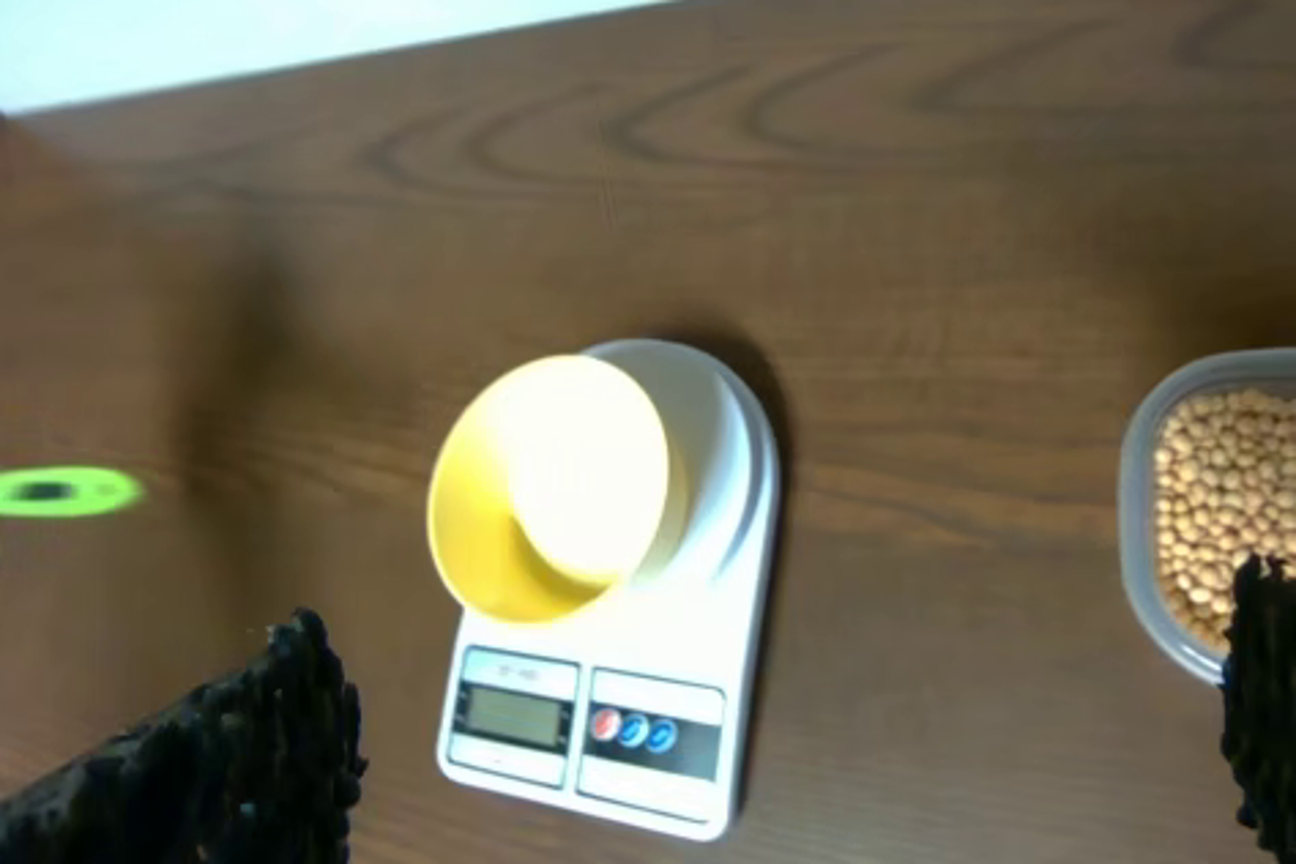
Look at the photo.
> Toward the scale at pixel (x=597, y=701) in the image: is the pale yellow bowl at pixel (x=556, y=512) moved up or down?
down
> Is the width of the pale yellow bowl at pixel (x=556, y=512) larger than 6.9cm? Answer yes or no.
yes
